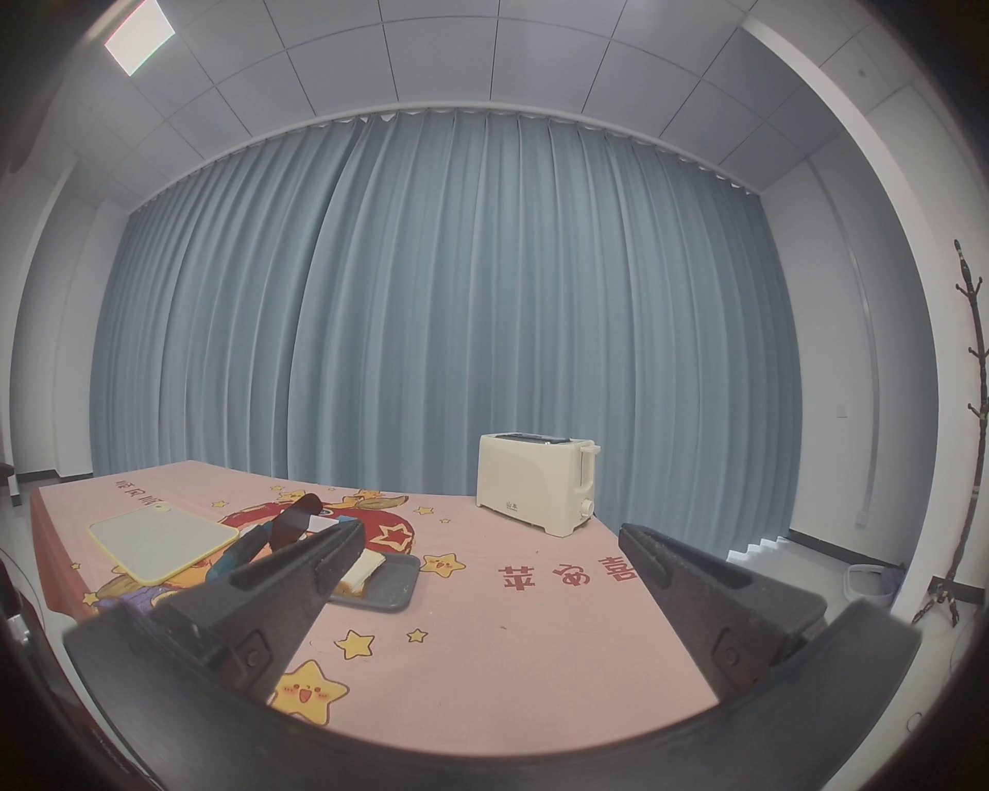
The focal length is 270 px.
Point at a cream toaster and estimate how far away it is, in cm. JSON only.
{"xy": [537, 479], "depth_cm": 45.5}
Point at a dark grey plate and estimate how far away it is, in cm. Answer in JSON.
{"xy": [389, 586], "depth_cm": 25.7}
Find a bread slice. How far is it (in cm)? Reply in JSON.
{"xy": [352, 586], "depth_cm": 22.9}
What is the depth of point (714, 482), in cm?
117.9
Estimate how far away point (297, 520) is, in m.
0.329
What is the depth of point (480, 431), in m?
1.122
